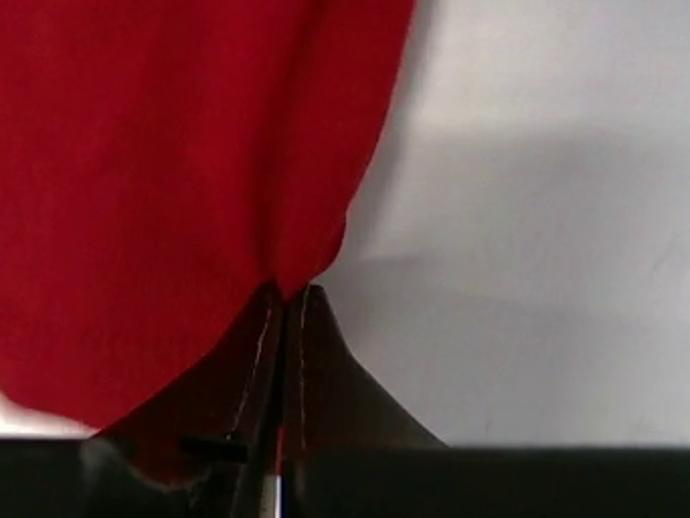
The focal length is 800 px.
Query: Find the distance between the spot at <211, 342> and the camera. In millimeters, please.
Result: 153 mm or so.
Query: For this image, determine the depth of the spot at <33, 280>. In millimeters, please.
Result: Approximately 158 mm.
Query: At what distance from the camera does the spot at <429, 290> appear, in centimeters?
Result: I'd estimate 15.2 cm.
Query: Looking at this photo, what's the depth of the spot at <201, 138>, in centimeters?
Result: That's 13.7 cm.
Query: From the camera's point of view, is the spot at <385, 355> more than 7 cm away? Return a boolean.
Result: True
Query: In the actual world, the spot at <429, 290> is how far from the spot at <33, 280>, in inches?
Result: Straight line: 3.1 in.
